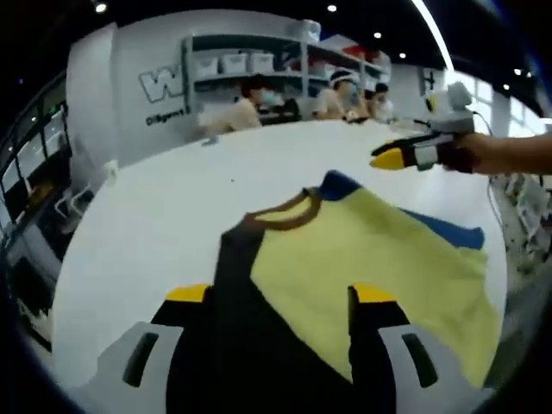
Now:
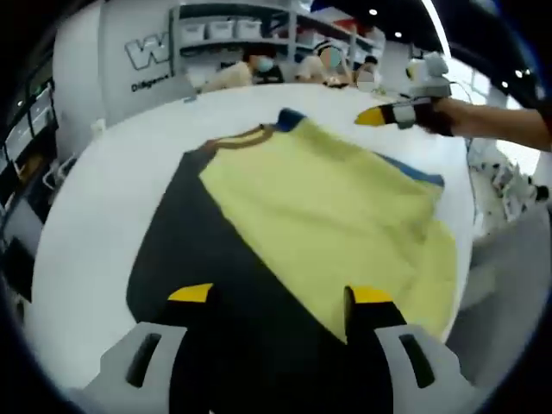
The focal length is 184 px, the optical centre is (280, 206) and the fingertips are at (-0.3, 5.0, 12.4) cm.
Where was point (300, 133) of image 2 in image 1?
[350, 203]
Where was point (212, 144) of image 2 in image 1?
[254, 220]
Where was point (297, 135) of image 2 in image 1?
[348, 206]
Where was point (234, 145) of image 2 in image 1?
[283, 225]
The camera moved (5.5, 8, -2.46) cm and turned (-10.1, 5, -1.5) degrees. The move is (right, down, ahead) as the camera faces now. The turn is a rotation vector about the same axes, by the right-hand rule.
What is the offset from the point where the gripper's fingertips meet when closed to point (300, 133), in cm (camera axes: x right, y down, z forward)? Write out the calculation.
In image 1: (350, 203)
Lens distortion: too large to triangulate
Depth by eye ≈ 30.7 cm
Right of the camera ≈ 3.6 cm
Down from the camera ≈ -13.0 cm
Offset = (right, down, depth) − fingertips = (3.6, -13.0, 30.7) − (-0.3, 5.0, 12.4) = (3.9, -18.0, 18.3) cm
Between the fingers? no
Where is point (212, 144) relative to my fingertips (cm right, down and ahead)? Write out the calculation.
In image 1: (254, 220)
Lens distortion: too large to triangulate
Depth by eye ≈ 29.1 cm
Right of the camera ≈ -11.8 cm
Down from the camera ≈ -10.8 cm
Offset = (right, down, depth) − fingertips = (-11.8, -10.8, 29.1) − (-0.3, 5.0, 12.4) = (-11.5, -15.8, 16.7) cm
Between the fingers? no
